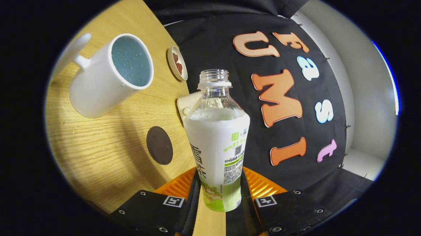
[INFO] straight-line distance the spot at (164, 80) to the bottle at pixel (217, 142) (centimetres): 38.3
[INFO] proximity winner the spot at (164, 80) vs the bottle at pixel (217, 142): bottle at pixel (217, 142)
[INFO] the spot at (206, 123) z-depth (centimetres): 8.3
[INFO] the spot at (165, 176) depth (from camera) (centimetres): 22.2
